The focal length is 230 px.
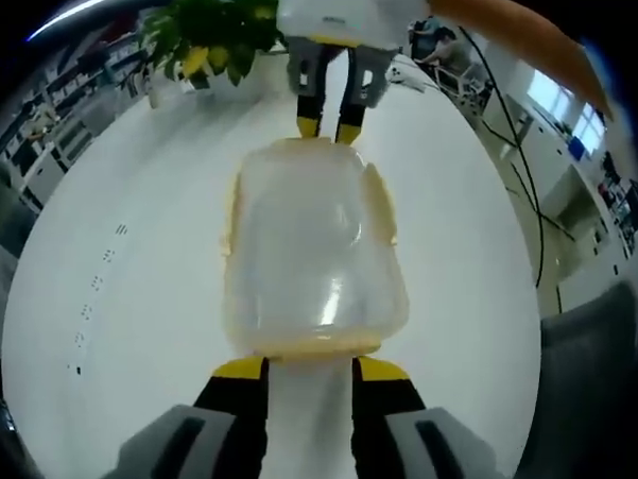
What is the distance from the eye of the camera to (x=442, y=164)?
31.5cm

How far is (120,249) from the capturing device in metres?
0.21

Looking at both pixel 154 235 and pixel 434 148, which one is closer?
pixel 154 235

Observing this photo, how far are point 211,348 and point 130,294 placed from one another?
0.412 ft

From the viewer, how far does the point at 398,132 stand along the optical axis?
1.168 ft

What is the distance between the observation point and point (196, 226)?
23.0 cm

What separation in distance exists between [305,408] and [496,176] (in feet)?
1.56

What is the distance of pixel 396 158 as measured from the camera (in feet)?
1.01

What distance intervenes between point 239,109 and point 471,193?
0.46 meters

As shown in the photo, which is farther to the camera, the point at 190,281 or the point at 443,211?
the point at 443,211

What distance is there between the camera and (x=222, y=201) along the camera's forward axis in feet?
0.82

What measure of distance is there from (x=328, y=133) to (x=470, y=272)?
0.948 ft

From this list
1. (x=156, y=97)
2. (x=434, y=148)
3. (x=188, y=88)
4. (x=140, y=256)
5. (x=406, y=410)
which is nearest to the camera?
(x=406, y=410)

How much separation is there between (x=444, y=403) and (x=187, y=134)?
552 millimetres

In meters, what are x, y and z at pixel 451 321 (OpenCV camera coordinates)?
(0.133, 0.078, 0.183)

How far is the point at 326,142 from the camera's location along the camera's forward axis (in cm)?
21.2

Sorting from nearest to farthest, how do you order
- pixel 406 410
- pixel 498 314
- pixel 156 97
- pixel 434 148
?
pixel 406 410
pixel 498 314
pixel 434 148
pixel 156 97

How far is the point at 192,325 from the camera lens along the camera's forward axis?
6.77 inches

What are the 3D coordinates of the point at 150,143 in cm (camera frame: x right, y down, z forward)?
(-35.3, -21.1, 34.3)

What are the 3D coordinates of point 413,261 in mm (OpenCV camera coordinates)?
(98, 22, 217)

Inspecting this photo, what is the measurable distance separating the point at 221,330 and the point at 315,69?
23.8cm

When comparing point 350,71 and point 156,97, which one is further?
point 156,97

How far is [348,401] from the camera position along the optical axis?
0.14 m
